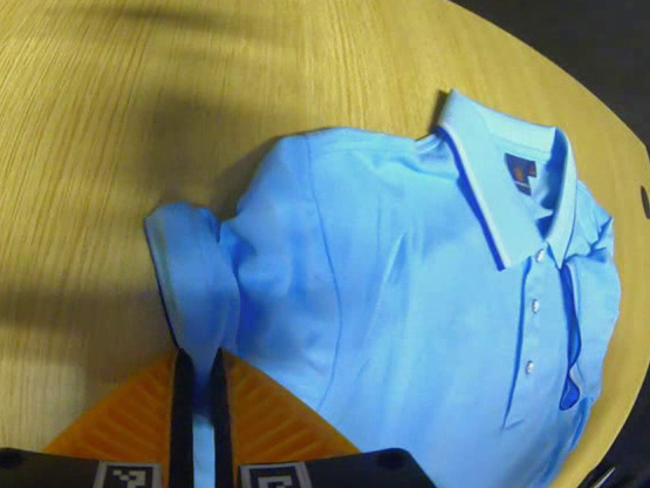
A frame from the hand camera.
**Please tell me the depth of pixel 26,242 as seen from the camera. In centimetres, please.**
11.9

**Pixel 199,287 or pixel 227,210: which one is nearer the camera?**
pixel 199,287

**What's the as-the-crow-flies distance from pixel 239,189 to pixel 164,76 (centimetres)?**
7.7

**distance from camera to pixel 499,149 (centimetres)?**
23.7

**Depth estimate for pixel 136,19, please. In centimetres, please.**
15.4

